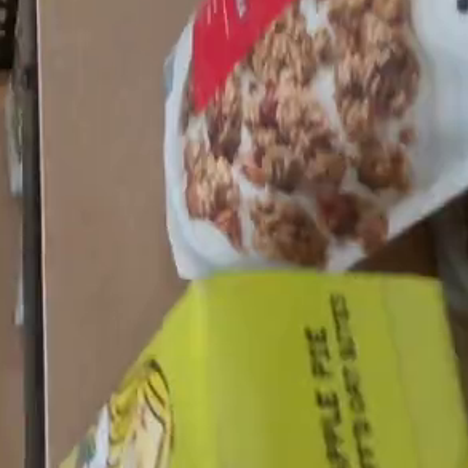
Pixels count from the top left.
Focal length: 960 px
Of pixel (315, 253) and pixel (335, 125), pixel (315, 253) is lower.
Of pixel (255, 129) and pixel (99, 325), pixel (99, 325) is lower.
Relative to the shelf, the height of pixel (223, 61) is 6.4 cm.
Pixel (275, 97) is 8.5 cm above the shelf.
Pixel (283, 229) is 5.6 cm above the shelf.
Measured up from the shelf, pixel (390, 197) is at 9.6 cm.
